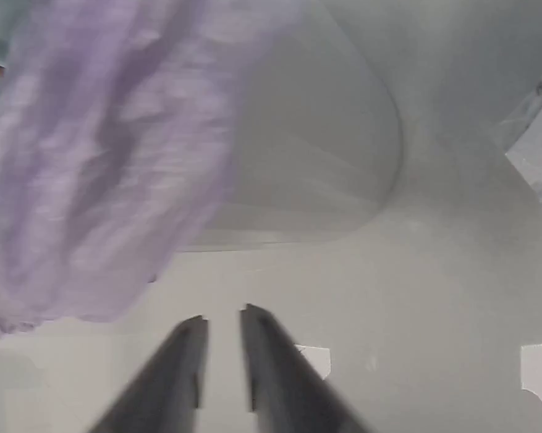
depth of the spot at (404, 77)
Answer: 25.9 centimeters
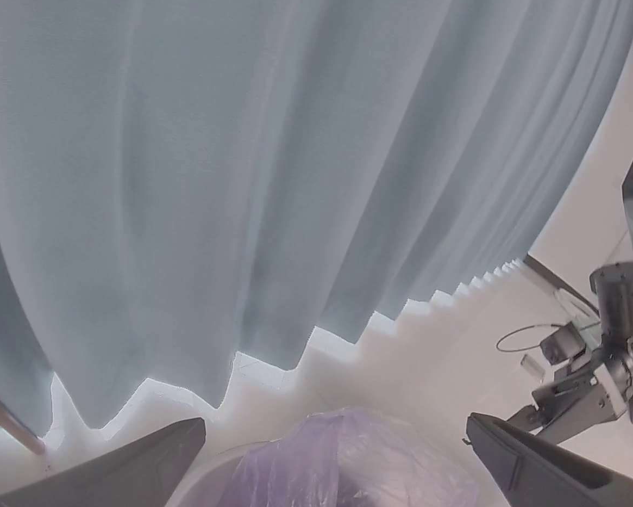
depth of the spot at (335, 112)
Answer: 31.4 centimeters
